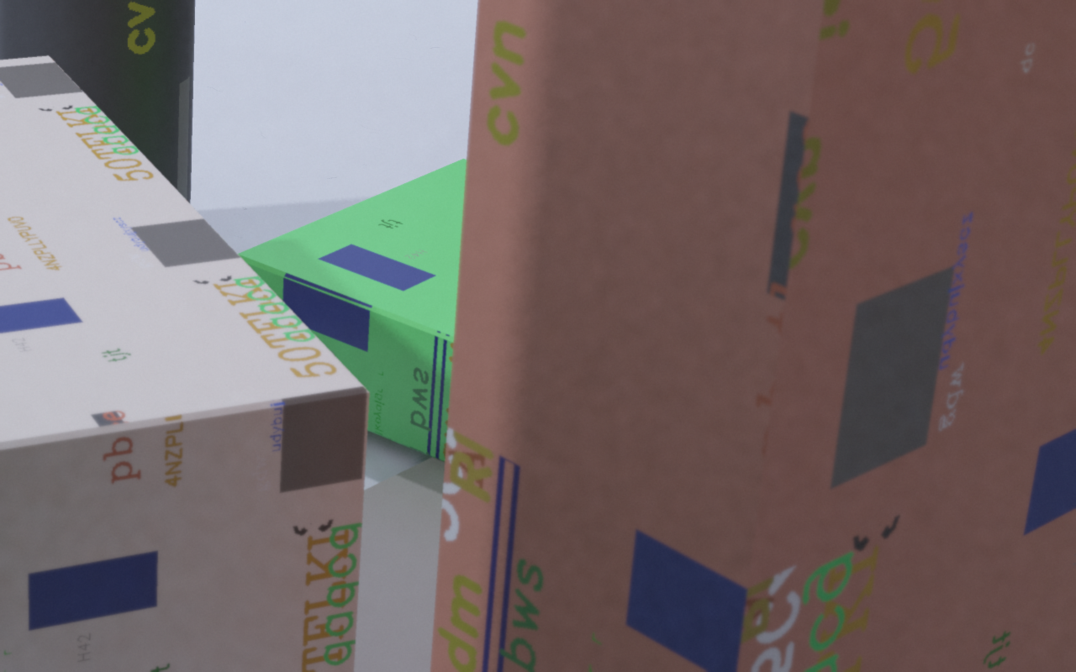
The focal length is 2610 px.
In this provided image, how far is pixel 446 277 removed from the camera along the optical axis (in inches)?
20.82

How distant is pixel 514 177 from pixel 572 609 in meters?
0.06

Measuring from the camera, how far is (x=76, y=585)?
0.38m

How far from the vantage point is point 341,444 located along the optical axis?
38.8cm

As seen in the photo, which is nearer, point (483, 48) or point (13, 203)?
point (483, 48)

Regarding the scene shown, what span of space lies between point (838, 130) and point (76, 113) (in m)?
0.21

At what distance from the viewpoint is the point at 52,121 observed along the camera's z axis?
47.4cm

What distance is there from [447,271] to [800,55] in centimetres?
24.1

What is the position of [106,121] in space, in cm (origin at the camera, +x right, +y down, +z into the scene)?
(-7.9, -3.9, 47.7)

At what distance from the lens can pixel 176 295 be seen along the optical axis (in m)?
0.41

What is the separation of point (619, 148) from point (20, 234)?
0.470 feet

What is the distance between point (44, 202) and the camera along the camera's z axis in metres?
0.44

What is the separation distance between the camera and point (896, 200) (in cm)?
31.7

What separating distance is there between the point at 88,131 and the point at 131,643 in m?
0.12

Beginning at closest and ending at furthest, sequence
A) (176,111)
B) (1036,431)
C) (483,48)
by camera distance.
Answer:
(483,48) < (1036,431) < (176,111)

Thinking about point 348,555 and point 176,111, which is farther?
point 176,111

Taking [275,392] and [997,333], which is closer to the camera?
[997,333]

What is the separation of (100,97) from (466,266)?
0.23 meters

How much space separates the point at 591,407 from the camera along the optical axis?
13.21 inches

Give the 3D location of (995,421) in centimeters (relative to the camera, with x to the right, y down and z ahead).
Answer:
(6.2, 1.2, 35.4)

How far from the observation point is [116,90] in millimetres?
560

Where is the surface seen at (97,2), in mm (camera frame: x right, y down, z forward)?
(-93, -70, 550)

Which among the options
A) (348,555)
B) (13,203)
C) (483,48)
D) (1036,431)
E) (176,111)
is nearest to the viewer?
(483,48)
